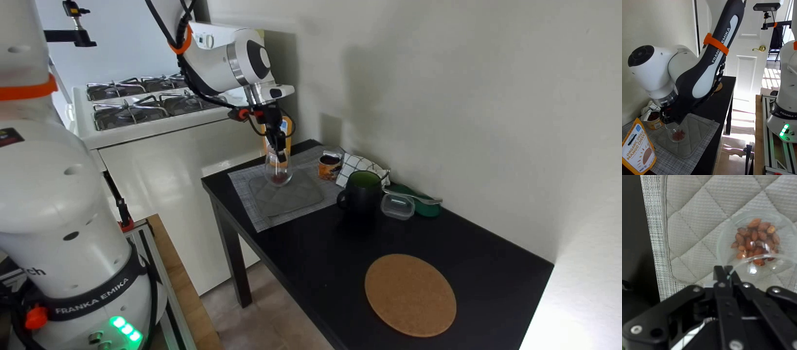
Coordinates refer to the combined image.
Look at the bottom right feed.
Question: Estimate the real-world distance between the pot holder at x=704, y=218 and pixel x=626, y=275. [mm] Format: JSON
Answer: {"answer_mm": 210}

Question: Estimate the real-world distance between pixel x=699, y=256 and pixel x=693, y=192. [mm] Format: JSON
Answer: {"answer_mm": 96}

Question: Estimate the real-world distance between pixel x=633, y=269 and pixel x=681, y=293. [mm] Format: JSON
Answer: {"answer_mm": 260}

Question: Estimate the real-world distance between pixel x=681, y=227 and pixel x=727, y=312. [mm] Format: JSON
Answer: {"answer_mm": 199}

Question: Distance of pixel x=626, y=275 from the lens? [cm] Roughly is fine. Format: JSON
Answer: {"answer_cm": 35}

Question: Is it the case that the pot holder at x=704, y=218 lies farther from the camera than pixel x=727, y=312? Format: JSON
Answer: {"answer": true}

